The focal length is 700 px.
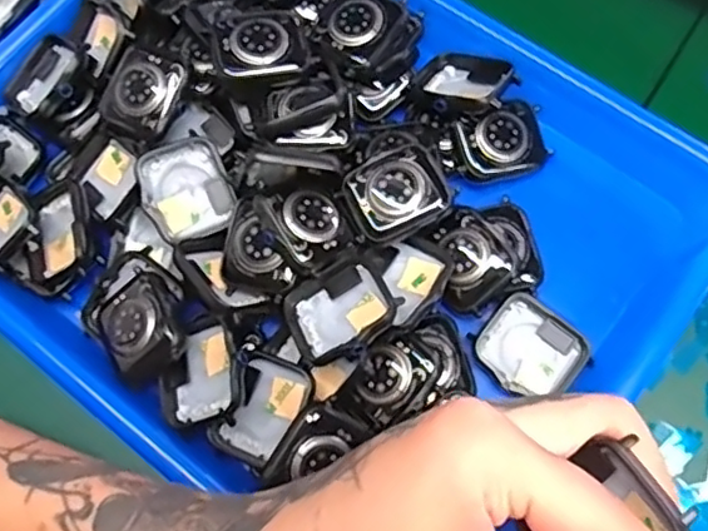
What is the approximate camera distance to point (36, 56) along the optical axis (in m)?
0.352

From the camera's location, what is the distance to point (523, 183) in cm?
33.6

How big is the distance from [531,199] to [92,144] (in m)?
0.211

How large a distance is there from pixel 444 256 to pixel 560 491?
142mm

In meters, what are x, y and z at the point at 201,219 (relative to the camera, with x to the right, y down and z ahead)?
(-0.069, -0.021, 0.319)

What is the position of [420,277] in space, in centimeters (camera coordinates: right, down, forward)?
(2.9, 0.5, 30.5)

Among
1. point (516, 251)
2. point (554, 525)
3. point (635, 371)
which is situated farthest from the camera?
point (516, 251)

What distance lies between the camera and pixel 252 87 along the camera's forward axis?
12.51 inches

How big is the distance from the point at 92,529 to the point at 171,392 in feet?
0.338

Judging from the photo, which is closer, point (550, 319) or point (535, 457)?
point (535, 457)

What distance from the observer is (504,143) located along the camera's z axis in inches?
12.67

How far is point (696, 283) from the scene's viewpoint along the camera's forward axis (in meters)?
0.287

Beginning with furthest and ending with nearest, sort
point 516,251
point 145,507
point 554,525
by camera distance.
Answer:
point 516,251 → point 145,507 → point 554,525

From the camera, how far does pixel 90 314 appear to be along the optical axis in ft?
1.031

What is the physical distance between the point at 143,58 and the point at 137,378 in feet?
0.472

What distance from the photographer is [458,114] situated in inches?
12.76

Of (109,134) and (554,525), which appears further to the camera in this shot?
(109,134)

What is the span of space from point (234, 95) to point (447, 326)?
0.142 meters

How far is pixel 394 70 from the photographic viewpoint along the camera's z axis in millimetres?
333

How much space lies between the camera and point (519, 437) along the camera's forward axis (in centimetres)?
17.5

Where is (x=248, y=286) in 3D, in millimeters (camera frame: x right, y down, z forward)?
(-45, 9, 301)

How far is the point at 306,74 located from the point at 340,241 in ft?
0.259

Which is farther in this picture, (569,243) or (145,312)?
(569,243)
